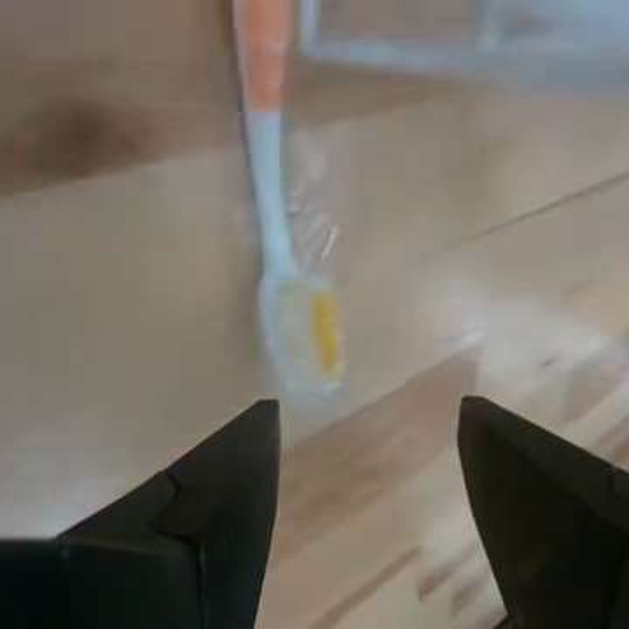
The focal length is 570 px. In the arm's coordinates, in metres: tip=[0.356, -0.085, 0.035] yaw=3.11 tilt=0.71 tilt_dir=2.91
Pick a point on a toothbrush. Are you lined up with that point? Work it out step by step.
Toothbrush: at (299, 322)
Going straight down, the gripper lands at: (255, 337)
Error right in the image ~ 0.013 m
Error up in the image ~ -0.001 m
Image right, in the arm's axes = (cos(yaw), sin(yaw)) = (cos(3.11), sin(3.11)) = (-1.000, 0.032)
Image up, in the arm's axes = (-sin(yaw), cos(yaw)) = (-0.032, -1.000)
Move = error right * image right + error up * image up = 0.013 * (-1.000, 0.032) + (-0.001) * (-0.032, -1.000) = (-0.013, 0.001) m
Goal = tip + move = (0.356, -0.085) + (-0.013, 0.001) = (0.343, -0.084) m
Length of the move = sqrt((-0.013)**2 + 0.001**2) = 0.013 m
Lined up (within 0.02 m)? 0.013 < 0.02, so yes
